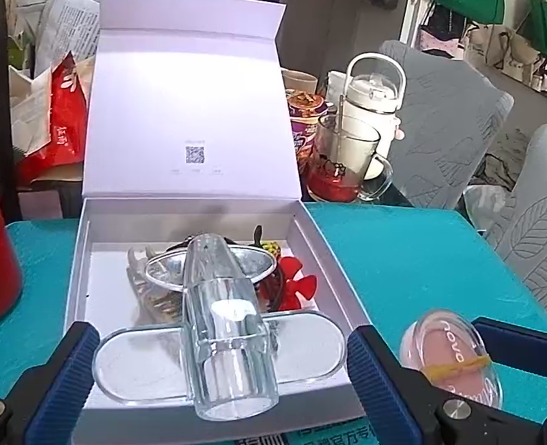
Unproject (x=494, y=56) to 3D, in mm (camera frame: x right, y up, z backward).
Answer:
(1353, 968, -1981)

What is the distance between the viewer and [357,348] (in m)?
0.110

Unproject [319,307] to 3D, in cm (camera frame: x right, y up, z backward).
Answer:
(4.4, -7.9, -36.6)

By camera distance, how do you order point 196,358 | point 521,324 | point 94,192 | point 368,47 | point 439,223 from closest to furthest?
point 196,358, point 94,192, point 521,324, point 439,223, point 368,47

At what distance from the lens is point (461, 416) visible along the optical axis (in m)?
0.073

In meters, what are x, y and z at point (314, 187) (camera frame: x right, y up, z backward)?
(0.057, 0.048, -0.547)

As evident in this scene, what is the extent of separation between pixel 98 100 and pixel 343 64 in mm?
2511

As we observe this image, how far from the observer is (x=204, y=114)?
0.412 m

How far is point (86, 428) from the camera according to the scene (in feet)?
0.660

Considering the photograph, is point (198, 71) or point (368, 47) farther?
point (368, 47)

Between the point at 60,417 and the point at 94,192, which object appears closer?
the point at 60,417

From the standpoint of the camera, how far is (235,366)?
9.3 cm

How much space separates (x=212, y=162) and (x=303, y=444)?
275 millimetres

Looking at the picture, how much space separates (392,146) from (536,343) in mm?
824

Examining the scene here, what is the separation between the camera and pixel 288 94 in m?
0.606

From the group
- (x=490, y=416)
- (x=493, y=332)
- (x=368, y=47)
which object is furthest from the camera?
(x=368, y=47)

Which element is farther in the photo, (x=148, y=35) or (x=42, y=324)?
(x=148, y=35)

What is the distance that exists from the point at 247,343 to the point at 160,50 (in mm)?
417

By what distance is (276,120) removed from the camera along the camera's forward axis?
1.443 ft

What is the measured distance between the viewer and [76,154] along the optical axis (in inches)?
14.19

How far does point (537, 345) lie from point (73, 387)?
0.175 metres

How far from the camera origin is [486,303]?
41.9 centimetres
